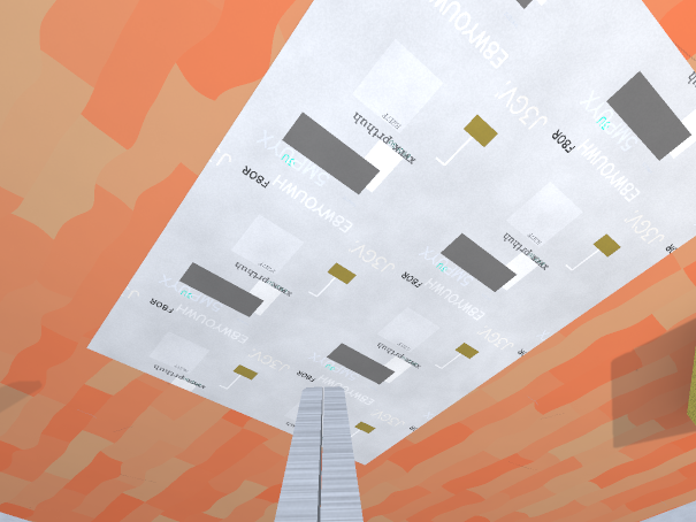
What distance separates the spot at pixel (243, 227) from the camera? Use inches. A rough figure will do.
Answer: 8 inches
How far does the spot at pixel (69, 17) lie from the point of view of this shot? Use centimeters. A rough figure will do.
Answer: 16 centimeters
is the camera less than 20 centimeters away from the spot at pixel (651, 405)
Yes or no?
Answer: no
